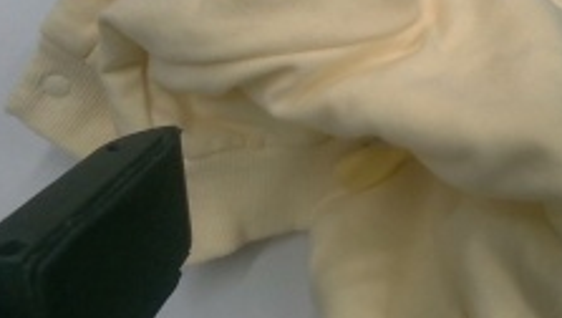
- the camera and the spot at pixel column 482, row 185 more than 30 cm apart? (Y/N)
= N
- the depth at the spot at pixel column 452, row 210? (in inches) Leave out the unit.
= 6.2
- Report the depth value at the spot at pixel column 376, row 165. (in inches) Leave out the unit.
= 7.7
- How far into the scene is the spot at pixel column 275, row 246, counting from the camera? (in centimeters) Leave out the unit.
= 22.6
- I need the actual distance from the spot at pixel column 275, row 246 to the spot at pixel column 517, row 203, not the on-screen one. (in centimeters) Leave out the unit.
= 11.4
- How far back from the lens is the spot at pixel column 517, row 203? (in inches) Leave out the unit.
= 5.2
